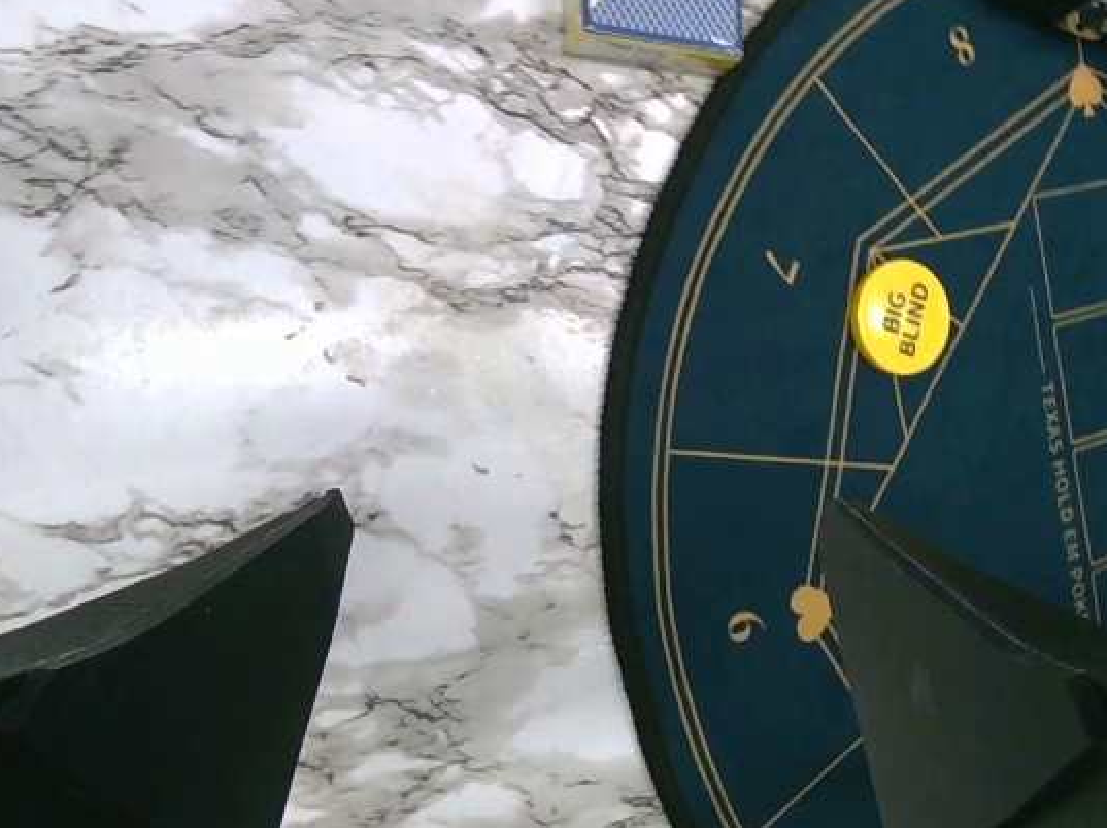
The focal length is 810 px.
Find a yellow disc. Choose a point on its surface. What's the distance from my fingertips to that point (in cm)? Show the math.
Where the fingertips would meet: pixel (582, 518), depth ≈ 14.9 cm
Yellow disc: pixel (897, 303), depth ≈ 35.1 cm
Forward = object depth − fingertip depth = 35.1 − 14.9 = 20.2 cm
Right of the fingertips ≈ 12.8 cm
Down from the fingertips ≈ -6.8 cm
Distance = √(forward² + right² + down²) = √(20.2² + 12.8² + (-6.8)²) = 24.9 cm
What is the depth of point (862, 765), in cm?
35.6
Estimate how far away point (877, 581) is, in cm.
12.0
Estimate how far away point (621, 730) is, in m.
0.320
